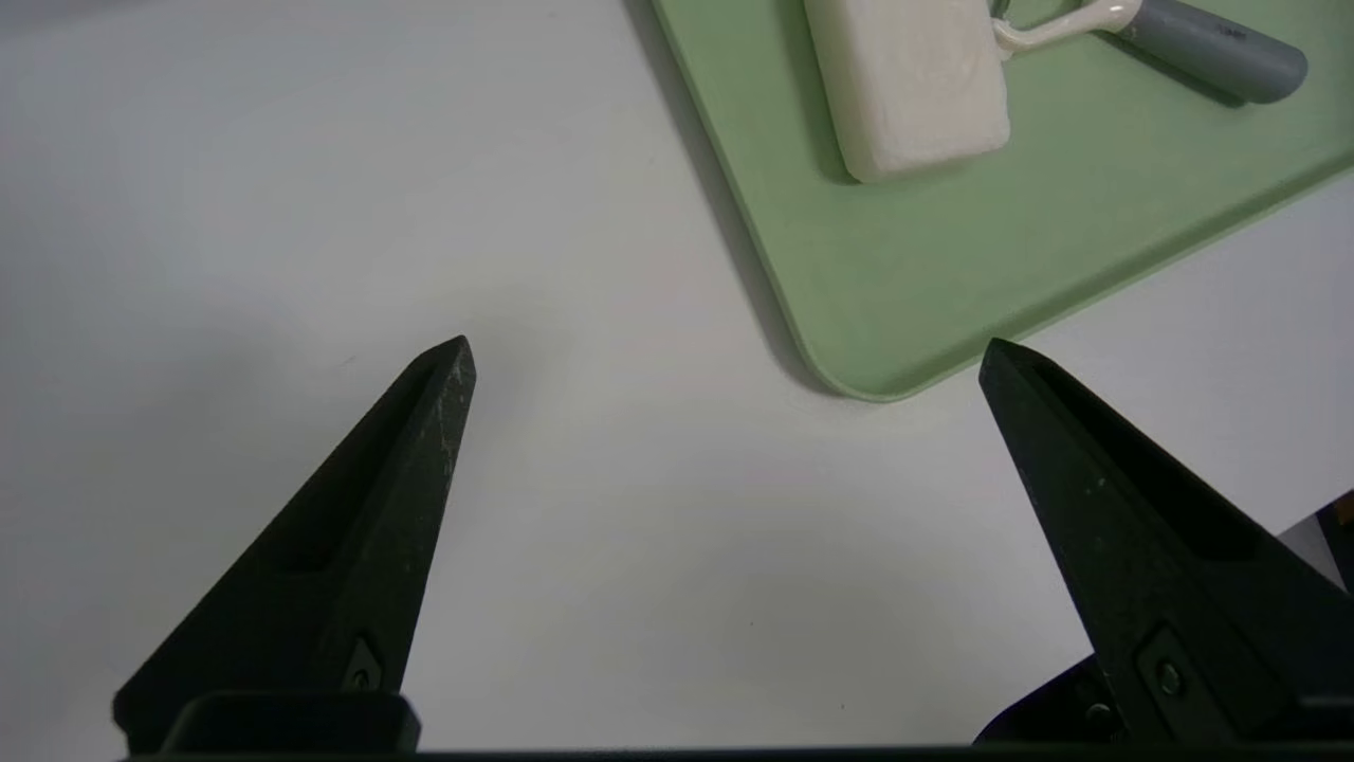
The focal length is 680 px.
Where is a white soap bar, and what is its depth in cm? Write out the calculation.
Pixel: (910, 59)
Edge pixels: (827, 94), (999, 53)
Size in pixels = √((999 − 827)² + (94 − 53)²) = 177 px
Real size ≈ 6.6 cm
Distance = focal length × real size / size in pixels = 680 × 6.6 / 177 = 25.4 cm
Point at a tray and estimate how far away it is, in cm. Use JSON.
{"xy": [937, 260], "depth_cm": 27.3}
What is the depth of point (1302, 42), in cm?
31.1
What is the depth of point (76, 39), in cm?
21.3
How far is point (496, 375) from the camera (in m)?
0.239
